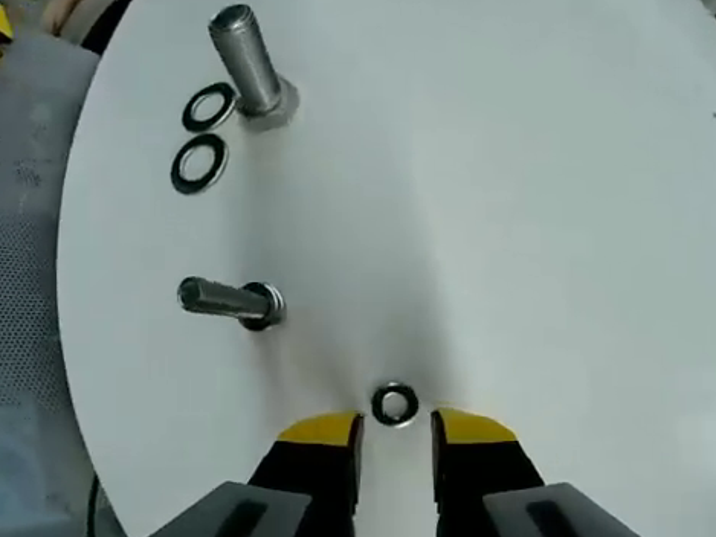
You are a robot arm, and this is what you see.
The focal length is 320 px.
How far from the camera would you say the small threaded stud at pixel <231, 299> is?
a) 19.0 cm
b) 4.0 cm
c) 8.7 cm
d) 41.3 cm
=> c)
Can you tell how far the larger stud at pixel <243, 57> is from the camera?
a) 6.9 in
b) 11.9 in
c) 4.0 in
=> c)
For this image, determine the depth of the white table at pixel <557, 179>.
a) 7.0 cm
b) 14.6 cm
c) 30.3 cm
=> b)
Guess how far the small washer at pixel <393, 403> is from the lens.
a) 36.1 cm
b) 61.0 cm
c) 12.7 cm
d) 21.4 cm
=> c)
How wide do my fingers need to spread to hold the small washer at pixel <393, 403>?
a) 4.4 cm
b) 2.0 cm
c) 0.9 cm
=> b)
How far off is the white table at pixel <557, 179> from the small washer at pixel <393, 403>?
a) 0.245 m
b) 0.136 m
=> b)
